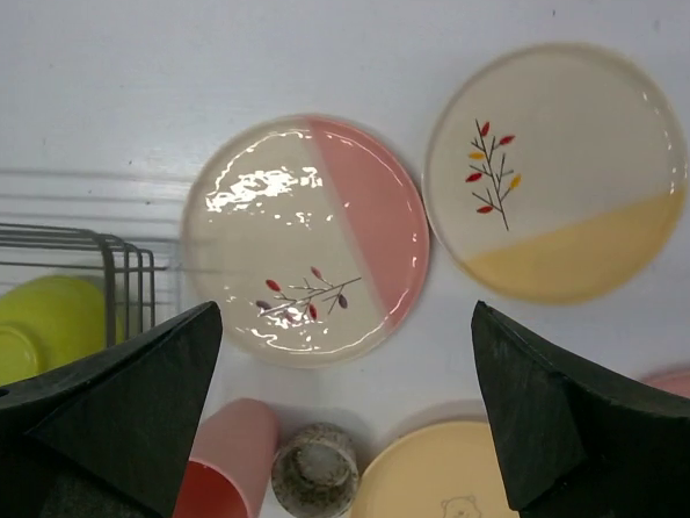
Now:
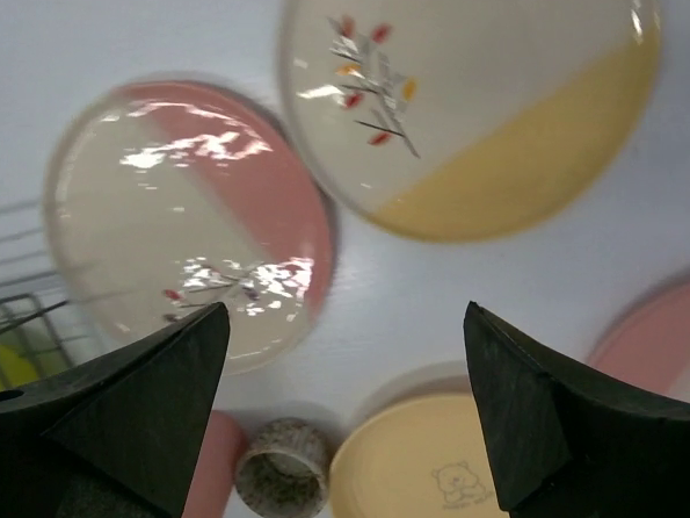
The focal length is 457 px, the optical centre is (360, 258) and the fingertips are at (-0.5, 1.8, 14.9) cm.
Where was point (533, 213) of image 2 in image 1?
[579, 293]
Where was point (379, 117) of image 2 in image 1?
[489, 194]
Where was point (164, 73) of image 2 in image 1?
[338, 117]
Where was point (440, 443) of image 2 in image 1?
[456, 473]
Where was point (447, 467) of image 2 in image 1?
[455, 499]
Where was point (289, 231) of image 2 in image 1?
[394, 258]
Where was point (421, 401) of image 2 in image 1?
[447, 425]
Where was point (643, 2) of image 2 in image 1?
[677, 171]
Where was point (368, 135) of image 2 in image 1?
[477, 204]
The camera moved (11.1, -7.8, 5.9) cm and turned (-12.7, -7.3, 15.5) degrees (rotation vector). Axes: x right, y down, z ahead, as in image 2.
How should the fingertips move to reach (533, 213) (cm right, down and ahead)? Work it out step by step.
Same point in image 1: (579, 293)
Lens distortion: small
With the camera's turn undone = (579, 293) rotated by (12.7, 7.3, -15.5) degrees = (649, 116)
Shift in x = 649 - 533 = 116 px
Pixels from centre = 649 - 360 = 289 px
Depth = (focal length · move right - pixels from centre · move ahead) / shift = (457 · 11.1 - 289 · 5.9) / 116 = (5072.7 - 1705.1) / 116 = 3367.6 / 116 = 29.0 cm
Right of the camera = (x - centre x) · depth / focal length = (533 - 360) · 29.0 / 457 = 11.0 cm
Down from the camera = (y - centre y) · depth / focal length = (213 - 258) · 29.0 / 457 = -2.9 cm
From the fingertips = (right, down, depth) - fingertips = (11.0, -2.9, 29.0) - (-0.5, 1.8, 14.9) = (11.5, -4.7, 14.1) cm
Between the fingers? no
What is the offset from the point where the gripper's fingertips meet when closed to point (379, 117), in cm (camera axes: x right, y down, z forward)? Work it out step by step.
Same point in image 1: (489, 194)
Lens distortion: small
With the camera's turn undone = (489, 194) rotated by (12.7, 7.3, -15.5) degrees = (526, 36)
Shift in x = 526 - 379 = 147 px
Pixels from centre = 526 - 360 = 166 px
Depth = (focal length · move right - pixels from centre · move ahead) / shift = (457 · 11.1 - 166 · 5.9) / 147 = (5072.7 - 979.4) / 147 = 4093.3 / 147 = 27.8 cm
Right of the camera = (x - centre x) · depth / focal length = (379 - 360) · 27.8 / 457 = 1.2 cm
Down from the camera = (y - centre y) · depth / focal length = (117 - 258) · 27.8 / 457 = -8.6 cm
From the fingertips = (right, down, depth) - fingertips = (1.2, -8.6, 27.8) - (-0.5, 1.8, 14.9) = (1.7, -10.4, 12.9) cm
Between the fingers? no
